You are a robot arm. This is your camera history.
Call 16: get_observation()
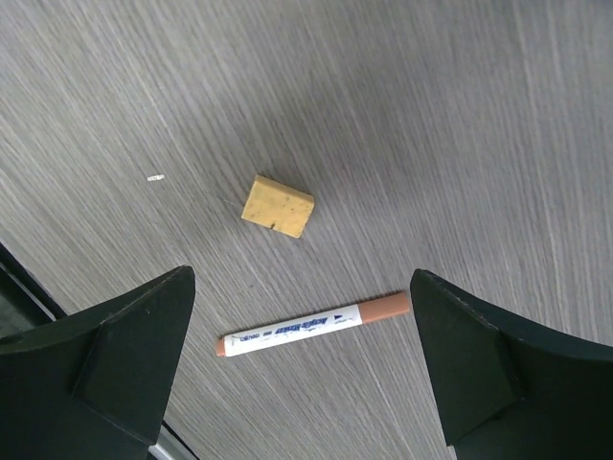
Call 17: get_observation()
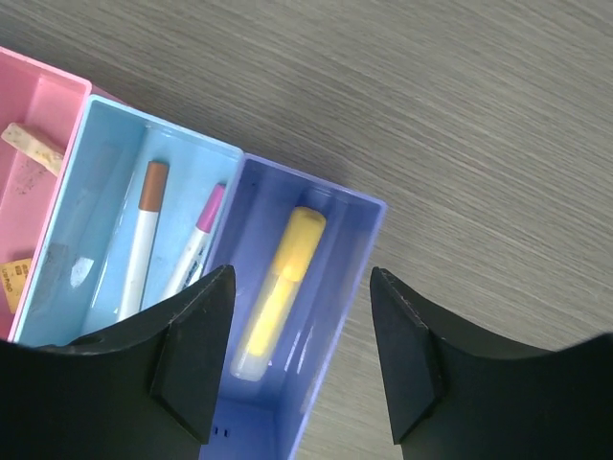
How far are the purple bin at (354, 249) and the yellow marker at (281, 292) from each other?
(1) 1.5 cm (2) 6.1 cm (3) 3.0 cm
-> (2) 6.1 cm
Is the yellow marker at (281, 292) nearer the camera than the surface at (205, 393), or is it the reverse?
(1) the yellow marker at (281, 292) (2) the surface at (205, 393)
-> (2) the surface at (205, 393)
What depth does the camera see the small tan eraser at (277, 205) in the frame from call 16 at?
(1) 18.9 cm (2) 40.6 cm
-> (1) 18.9 cm
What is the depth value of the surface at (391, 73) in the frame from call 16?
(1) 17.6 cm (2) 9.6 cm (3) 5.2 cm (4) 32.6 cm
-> (1) 17.6 cm
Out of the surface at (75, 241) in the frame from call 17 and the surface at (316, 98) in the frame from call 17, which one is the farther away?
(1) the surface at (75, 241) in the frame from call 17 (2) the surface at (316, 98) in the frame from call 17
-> (2) the surface at (316, 98) in the frame from call 17
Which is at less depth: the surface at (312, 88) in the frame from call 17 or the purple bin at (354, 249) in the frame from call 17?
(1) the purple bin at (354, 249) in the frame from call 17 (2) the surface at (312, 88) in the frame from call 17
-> (1) the purple bin at (354, 249) in the frame from call 17
